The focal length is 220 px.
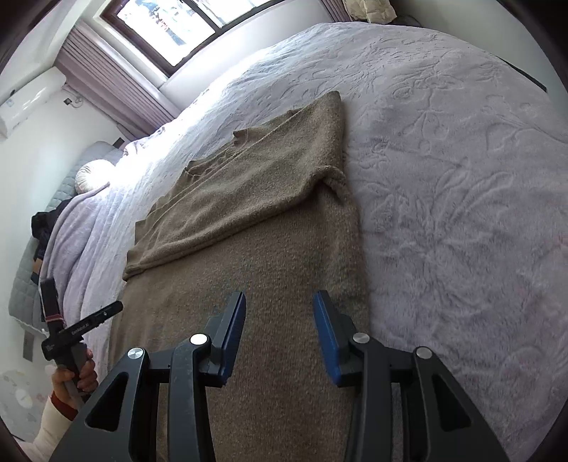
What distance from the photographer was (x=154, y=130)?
1.820 m

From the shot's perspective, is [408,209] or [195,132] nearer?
[408,209]

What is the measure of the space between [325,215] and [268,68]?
2.268 ft

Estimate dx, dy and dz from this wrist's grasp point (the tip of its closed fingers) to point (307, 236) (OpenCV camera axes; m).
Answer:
(0.017, -0.040, 0.008)

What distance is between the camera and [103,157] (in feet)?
4.234

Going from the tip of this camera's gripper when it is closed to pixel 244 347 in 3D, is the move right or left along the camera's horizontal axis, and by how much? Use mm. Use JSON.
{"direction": "left", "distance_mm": 22}

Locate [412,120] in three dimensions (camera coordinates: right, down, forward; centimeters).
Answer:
(10.2, -9.3, 12.4)

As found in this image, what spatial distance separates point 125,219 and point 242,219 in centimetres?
66.9

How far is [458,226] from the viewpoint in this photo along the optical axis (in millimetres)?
83

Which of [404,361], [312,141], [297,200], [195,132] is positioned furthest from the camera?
[195,132]

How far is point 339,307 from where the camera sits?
0.105 meters

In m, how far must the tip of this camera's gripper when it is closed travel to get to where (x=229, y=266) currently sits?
0.059

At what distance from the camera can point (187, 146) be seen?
1.702 feet

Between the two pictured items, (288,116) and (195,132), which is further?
(195,132)

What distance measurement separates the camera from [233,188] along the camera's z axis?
0.230m

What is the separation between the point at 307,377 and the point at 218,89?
120.7 centimetres

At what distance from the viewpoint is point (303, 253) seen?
0.133m

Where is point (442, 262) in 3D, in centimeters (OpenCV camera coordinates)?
(7.9, 1.0, 8.3)

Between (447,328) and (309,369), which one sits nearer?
(447,328)

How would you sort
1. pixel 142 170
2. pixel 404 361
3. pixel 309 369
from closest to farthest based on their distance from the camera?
1. pixel 404 361
2. pixel 309 369
3. pixel 142 170

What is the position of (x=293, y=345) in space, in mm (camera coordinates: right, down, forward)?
(8, 55, 108)

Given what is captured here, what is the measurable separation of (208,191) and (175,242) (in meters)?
0.076

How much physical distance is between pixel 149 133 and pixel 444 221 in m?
2.574

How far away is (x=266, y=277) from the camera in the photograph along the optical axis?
142mm

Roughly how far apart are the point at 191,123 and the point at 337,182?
2.787 ft

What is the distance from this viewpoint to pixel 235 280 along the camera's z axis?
15.7cm

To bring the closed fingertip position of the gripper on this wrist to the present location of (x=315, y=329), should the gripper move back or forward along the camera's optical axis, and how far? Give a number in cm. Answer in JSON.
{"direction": "back", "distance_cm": 2.3}
